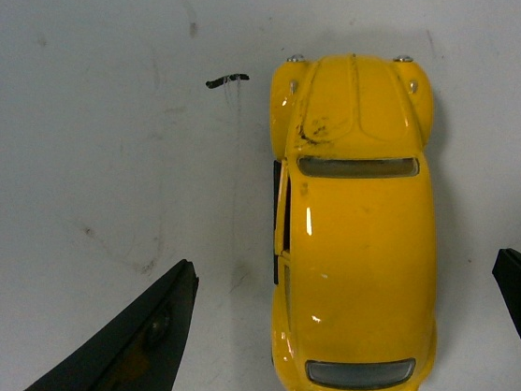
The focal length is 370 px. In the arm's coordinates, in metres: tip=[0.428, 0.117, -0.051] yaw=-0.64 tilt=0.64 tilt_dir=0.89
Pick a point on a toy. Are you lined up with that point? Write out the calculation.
Toy: pixel (354, 325)
Spot straight below the gripper: (328, 262)
Gap right in the picture ≈ 0.005 m
Gap up in the picture ≈ -0.013 m
Picture right, in the arm's axes = (cos(yaw), sin(yaw)) = (cos(-0.64), sin(-0.64)) = (0.802, -0.597)
Picture up, in the arm's axes = (-sin(yaw), cos(yaw)) = (0.597, 0.802)
Move = gap right × picture right + gap up × picture up = 0.005 × (0.802, -0.597) + (-0.013) × (0.597, 0.802) = (-0.004, -0.013) m
Target = tip + move = (0.428, 0.117) + (-0.004, -0.013) = (0.424, 0.104) m
Length of the move = √((-0.004)² + (-0.013)²) = 0.014 m
Lined up (within 0.02 m)? 0.014 < 0.02, so yes
